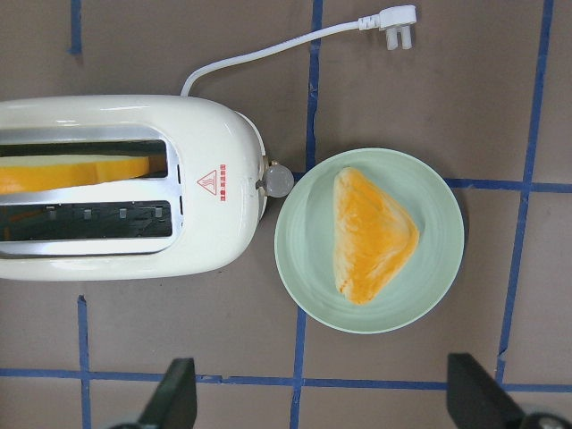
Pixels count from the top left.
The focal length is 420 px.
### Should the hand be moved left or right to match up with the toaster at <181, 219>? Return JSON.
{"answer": "left"}

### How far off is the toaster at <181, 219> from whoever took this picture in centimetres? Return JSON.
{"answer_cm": 29.2}

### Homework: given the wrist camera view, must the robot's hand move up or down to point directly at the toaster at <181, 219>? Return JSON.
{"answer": "up"}

